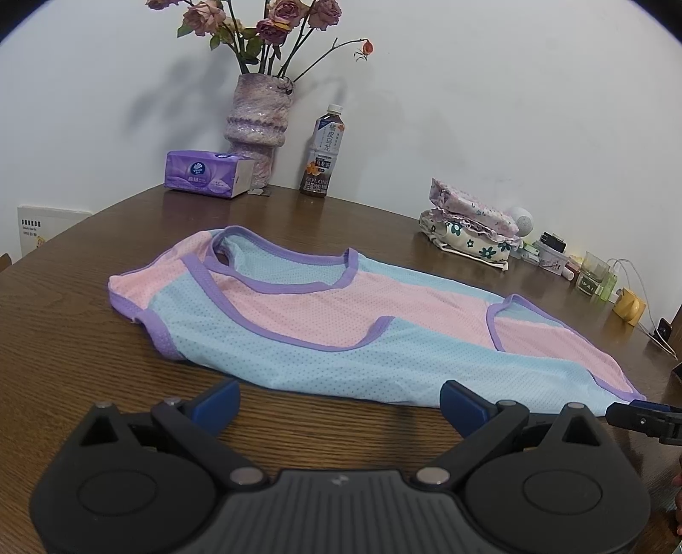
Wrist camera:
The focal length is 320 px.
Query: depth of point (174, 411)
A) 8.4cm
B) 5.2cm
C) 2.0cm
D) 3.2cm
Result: A
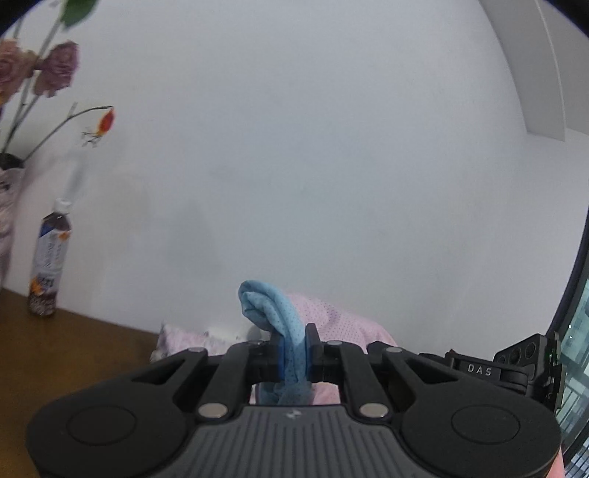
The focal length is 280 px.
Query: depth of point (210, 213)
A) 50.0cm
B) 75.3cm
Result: A
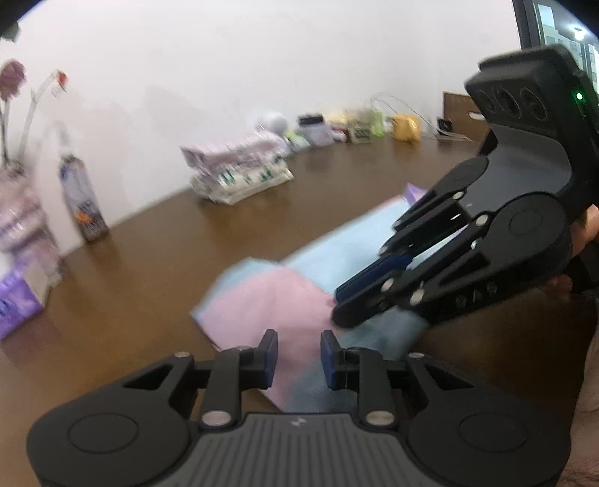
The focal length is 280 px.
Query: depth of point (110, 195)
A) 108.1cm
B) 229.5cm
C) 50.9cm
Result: C
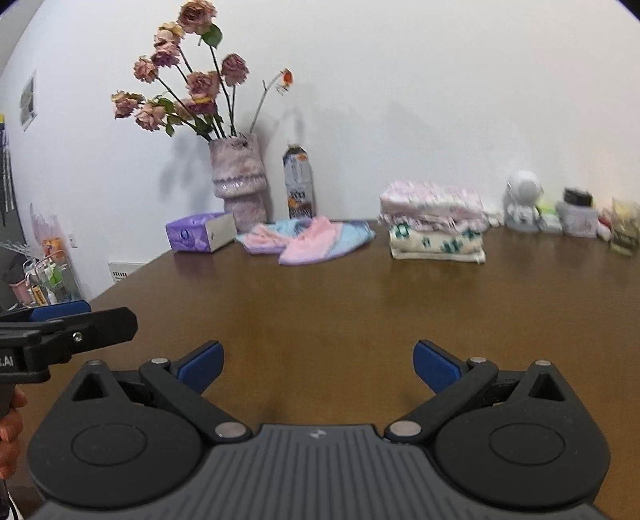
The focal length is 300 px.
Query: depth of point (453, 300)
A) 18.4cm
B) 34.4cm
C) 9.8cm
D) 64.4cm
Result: B
